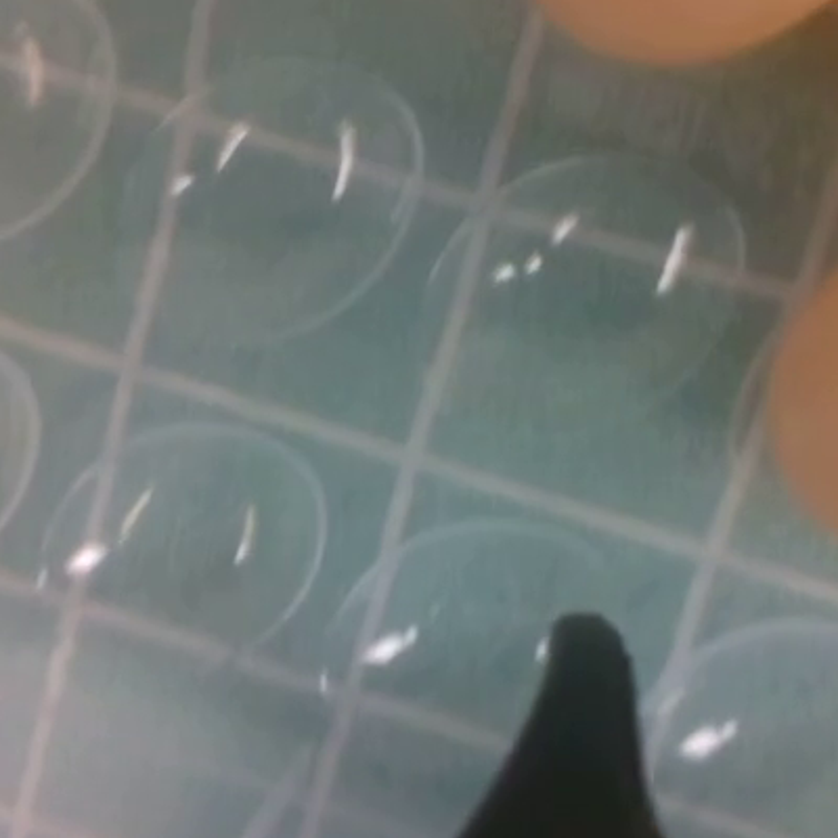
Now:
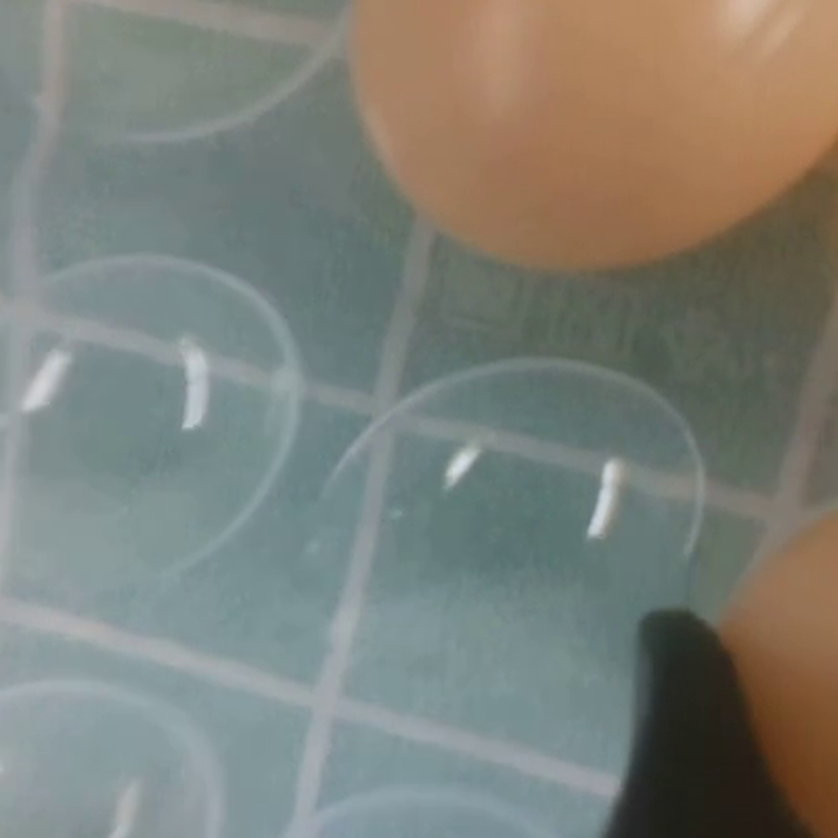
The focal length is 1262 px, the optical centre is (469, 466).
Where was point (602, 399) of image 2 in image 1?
[665, 198]
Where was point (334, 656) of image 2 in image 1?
[424, 415]
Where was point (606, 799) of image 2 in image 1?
[643, 541]
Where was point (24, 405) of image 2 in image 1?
[179, 194]
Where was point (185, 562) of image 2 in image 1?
[306, 331]
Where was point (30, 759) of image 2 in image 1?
[157, 500]
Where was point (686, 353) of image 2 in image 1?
[736, 161]
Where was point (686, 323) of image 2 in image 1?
[738, 136]
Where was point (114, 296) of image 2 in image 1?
[268, 101]
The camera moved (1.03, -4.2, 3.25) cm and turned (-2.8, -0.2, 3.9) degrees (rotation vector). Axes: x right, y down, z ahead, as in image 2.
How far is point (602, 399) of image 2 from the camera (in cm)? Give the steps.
Same point in image 1: (665, 198)
Lens distortion: small
With the camera's turn undone = (665, 198) rotated by (2.8, 0.2, -3.9) degrees = (651, 120)
Shift in y = 120 - 399 = -279 px
Pixels from centre = 120 - 466 = -346 px
Depth = (focal length × move down - pixels from centre × move ahead) / shift = (1262 × (-4.2) - (-346) × 3.25) / (-279) = (-5300.4 - (-1124.5)) / (-279) = -4175.9 / (-279) = 15.0 cm
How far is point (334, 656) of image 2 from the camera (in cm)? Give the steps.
Same point in image 1: (424, 415)
Lens distortion: small
With the camera's turn undone = (424, 415) rotated by (2.8, 0.2, -3.9) degrees = (423, 356)
Shift in y = 356 - 656 = -300 px
Pixels from centre = 356 - 466 = -110 px
Depth = (focal length × move down - pixels from centre × move ahead) / shift = (1262 × (-4.2) - (-110) × 3.25) / (-300) = (-5300.4 - (-357.5)) / (-300) = -4942.9 / (-300) = 16.5 cm
